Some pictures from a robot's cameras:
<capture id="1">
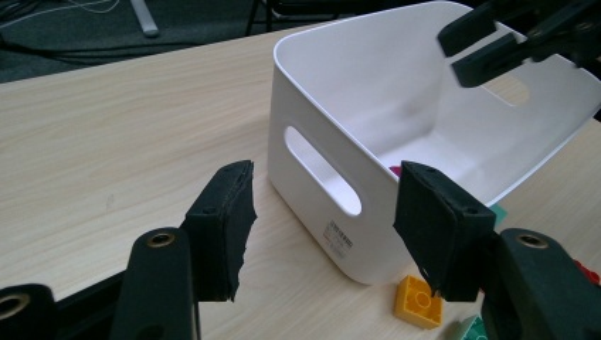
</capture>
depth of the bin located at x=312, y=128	20.5 centimeters
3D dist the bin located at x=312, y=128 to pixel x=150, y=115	24.5 centimeters
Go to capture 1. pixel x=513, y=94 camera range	51.9 centimeters
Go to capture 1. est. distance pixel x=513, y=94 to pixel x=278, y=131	47.5 centimeters
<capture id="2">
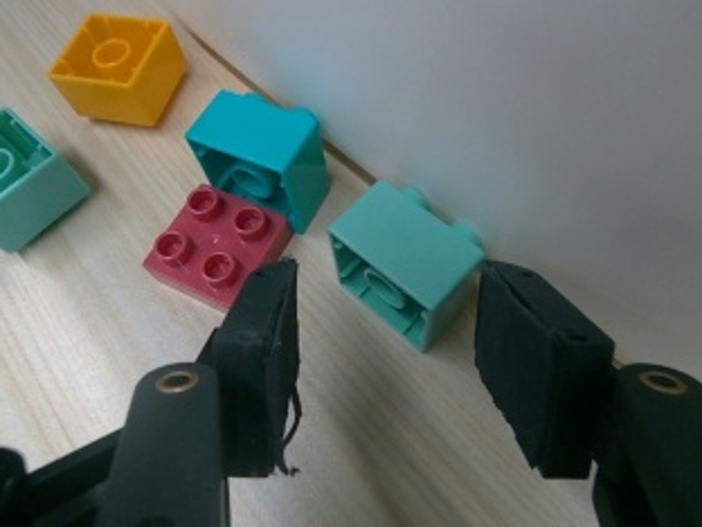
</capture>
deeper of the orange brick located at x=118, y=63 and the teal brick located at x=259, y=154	the orange brick
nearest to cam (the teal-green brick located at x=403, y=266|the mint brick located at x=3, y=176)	the teal-green brick
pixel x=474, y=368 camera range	12.8 centimeters
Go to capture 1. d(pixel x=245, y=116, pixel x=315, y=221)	18.2 centimeters
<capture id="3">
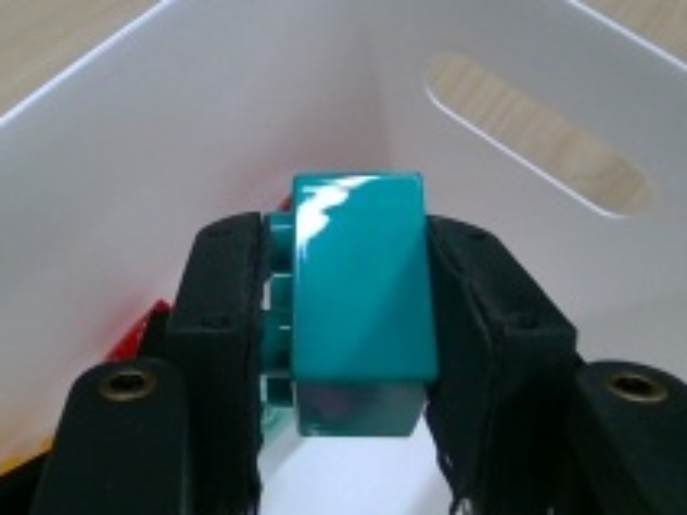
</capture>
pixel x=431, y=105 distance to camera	25.4 centimeters
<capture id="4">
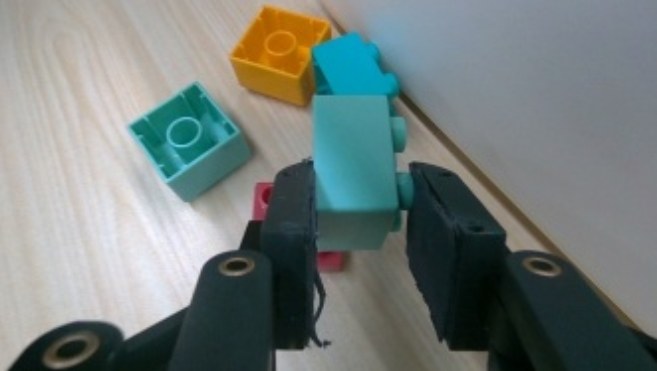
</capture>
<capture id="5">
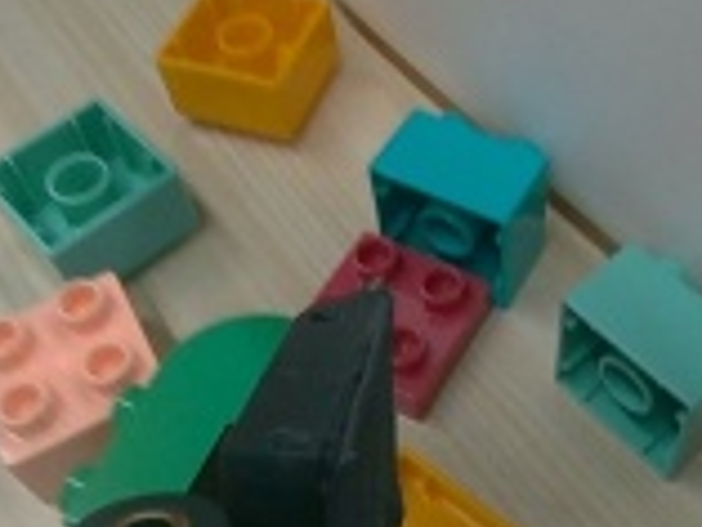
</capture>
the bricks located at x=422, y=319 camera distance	19.9 centimeters
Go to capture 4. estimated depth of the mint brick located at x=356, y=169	8.8 centimeters
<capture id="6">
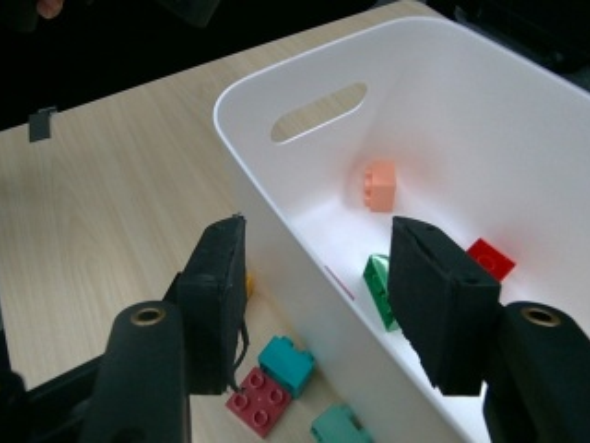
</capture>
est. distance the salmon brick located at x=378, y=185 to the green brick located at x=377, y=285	8.2 centimeters
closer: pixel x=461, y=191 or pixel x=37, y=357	pixel x=37, y=357
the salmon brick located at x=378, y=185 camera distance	32.7 centimeters
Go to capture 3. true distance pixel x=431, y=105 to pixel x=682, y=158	8.3 centimeters
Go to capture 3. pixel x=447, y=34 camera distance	22.7 centimeters
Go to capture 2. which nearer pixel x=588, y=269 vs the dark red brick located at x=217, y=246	pixel x=588, y=269
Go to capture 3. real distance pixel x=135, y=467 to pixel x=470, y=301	3.9 centimeters
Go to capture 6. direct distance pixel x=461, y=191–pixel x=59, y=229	34.1 centimeters
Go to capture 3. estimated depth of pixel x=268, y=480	26.7 centimeters
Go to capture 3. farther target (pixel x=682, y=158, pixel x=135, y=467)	pixel x=682, y=158
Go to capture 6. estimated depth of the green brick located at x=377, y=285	29.7 centimeters
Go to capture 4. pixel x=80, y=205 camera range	17.2 centimeters
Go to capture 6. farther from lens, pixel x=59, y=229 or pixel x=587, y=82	pixel x=587, y=82
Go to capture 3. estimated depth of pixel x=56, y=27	35.6 centimeters
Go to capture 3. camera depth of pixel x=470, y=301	7.8 centimeters
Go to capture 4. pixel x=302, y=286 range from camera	7.2 centimeters
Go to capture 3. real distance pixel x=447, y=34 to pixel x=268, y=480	17.2 centimeters
